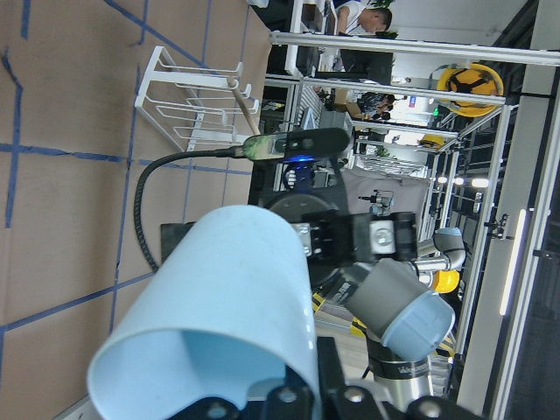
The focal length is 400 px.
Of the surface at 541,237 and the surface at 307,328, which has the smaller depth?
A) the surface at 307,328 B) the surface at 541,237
A
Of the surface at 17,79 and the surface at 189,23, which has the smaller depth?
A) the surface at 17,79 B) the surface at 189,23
A
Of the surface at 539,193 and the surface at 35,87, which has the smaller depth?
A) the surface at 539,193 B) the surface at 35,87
B
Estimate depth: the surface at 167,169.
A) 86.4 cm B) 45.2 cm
A
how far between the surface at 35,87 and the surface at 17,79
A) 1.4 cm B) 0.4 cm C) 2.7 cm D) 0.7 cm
C
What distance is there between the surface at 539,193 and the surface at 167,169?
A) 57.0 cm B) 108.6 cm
B
